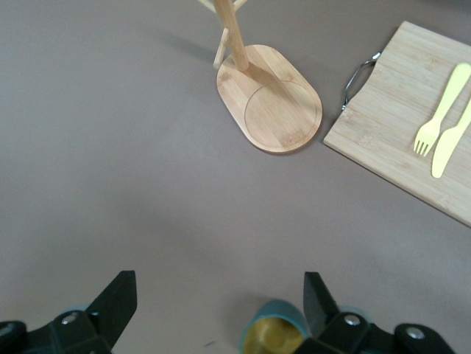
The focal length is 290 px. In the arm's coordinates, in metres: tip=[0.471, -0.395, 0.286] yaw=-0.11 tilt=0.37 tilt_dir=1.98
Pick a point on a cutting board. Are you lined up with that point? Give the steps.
Cutting board: pixel (375, 130)
Where the gripper would land: (268, 262)
Gap right in the image ≈ 0.174 m
Gap up in the image ≈ 0.190 m
Image right, in the arm's axes = (cos(yaw), sin(yaw)) = (cos(-0.11), sin(-0.11)) = (0.994, -0.110)
Image up, in the arm's axes = (-sin(yaw), cos(yaw)) = (0.110, 0.994)
Move = gap right × image right + gap up × image up = 0.174 × (0.994, -0.110) + 0.190 × (0.110, 0.994) = (0.194, 0.170) m
Target = tip + move = (0.471, -0.395) + (0.194, 0.170) = (0.665, -0.225) m
Length of the move = √(0.194² + 0.170²) = 0.258 m
Lined up (within 0.02 m)? 0.258 ≥ 0.02, so no
